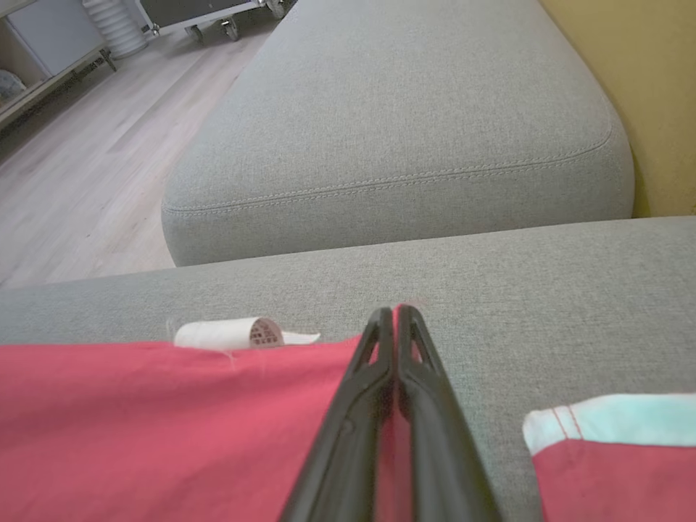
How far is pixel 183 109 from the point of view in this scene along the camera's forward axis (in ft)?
5.57

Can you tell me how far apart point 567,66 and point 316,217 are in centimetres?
34.6

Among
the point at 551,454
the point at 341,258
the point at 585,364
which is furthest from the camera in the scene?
the point at 341,258

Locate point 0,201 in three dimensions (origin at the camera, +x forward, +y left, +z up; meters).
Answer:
(1.597, 1.414, 0.242)

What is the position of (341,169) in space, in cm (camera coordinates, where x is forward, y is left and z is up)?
(38.8, 0.5, 9.5)

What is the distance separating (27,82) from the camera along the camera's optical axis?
219.5cm

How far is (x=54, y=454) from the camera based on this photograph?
16.2 centimetres

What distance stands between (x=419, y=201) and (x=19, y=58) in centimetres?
271.3

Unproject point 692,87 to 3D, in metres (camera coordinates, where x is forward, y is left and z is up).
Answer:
(0.280, -0.298, 0.154)

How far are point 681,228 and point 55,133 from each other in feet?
8.31

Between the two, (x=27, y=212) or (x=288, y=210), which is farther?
(x=27, y=212)

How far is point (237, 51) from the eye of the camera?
6.823ft

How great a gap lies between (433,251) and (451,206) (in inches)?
5.13

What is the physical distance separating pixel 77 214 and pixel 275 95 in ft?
3.67

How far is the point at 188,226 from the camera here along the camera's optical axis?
0.44 metres

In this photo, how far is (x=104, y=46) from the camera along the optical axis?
98.70 inches

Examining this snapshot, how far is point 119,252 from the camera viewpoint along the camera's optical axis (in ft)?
3.47

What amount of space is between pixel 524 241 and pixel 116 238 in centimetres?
118.4

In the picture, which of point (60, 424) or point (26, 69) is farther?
point (26, 69)

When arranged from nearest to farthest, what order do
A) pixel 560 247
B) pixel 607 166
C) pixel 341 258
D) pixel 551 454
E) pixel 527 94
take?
pixel 551 454, pixel 560 247, pixel 341 258, pixel 607 166, pixel 527 94

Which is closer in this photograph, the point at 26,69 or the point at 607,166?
the point at 607,166

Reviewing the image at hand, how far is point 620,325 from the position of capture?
0.16m

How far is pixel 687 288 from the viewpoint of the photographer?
0.551ft
